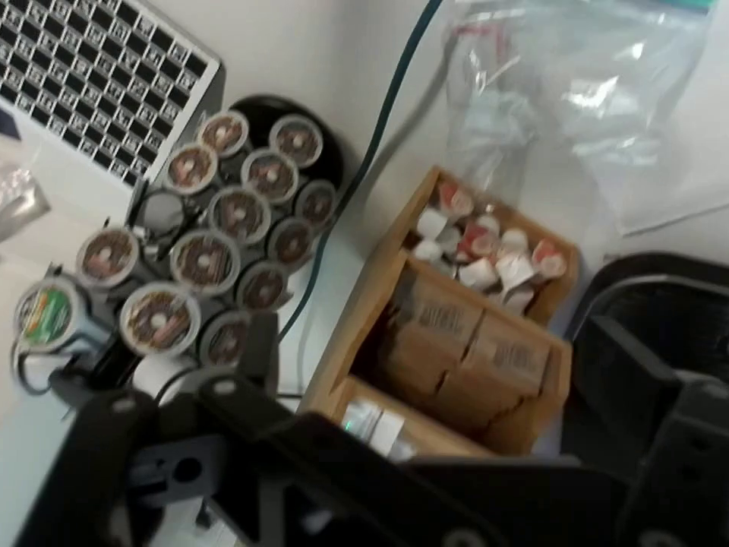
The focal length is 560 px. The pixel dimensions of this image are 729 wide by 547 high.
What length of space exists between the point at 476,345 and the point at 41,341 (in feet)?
1.097

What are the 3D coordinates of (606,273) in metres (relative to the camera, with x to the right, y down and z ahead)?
(0.236, 0.000, 0.567)

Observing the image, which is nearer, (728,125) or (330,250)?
(728,125)

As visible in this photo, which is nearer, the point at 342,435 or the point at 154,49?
the point at 342,435

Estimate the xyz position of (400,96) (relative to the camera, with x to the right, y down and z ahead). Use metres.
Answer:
(0.033, -0.167, 0.531)

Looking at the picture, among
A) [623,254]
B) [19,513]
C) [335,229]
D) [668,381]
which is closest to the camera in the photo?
[668,381]

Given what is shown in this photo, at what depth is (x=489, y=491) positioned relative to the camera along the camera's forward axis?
0.297 feet

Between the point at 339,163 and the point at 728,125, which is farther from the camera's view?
the point at 339,163

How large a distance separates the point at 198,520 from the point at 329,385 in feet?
2.396

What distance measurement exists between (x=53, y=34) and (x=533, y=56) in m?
0.480

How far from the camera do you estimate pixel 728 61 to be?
42.9 centimetres

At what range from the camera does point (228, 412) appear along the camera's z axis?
0.105 metres

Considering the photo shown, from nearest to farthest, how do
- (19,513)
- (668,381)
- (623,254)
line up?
(668,381), (623,254), (19,513)

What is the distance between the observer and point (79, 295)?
1.123 ft

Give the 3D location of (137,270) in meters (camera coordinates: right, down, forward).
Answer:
(-0.162, -0.002, 0.386)

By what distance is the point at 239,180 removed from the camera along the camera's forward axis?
49.4cm

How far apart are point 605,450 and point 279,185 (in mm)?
399

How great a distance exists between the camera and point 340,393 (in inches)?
14.66

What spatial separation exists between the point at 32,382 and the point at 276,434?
40.5 centimetres

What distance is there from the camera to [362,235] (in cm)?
65.8

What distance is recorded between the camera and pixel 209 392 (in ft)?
0.361

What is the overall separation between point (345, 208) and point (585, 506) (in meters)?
0.566

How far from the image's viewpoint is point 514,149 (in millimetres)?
523
